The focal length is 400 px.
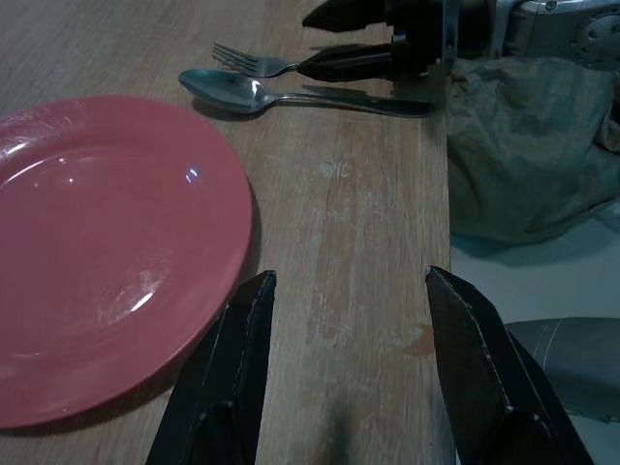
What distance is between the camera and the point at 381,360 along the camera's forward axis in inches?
7.86

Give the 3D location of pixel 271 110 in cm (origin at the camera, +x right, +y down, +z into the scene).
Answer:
(-3.0, -8.9, 28.5)

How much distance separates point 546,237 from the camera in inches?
35.98

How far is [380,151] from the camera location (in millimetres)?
270

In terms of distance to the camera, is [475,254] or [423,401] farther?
[475,254]

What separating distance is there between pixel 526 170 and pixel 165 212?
0.699 metres

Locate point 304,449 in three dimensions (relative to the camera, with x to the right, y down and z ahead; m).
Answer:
(-0.004, 0.096, 0.176)

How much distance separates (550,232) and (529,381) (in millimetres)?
949

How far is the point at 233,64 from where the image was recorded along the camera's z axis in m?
0.310

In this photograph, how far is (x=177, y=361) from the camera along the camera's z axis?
0.196 meters

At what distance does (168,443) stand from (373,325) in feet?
0.520

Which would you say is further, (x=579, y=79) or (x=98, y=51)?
(x=579, y=79)

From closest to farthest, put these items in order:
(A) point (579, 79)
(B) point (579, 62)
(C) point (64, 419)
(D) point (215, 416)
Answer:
(D) point (215, 416)
(C) point (64, 419)
(B) point (579, 62)
(A) point (579, 79)

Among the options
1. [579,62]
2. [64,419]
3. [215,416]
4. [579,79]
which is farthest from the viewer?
[579,79]

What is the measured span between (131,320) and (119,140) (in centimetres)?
12.0

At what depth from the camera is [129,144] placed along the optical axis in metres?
0.249

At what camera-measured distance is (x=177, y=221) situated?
0.738ft

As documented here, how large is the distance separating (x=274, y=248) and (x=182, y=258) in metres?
0.051

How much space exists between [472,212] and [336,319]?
0.711 m

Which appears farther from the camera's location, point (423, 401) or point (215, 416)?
point (423, 401)

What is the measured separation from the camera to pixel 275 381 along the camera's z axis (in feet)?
0.625

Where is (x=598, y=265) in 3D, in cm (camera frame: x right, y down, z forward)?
(70.9, 7.9, 97.5)

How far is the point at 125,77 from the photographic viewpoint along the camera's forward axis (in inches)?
11.53
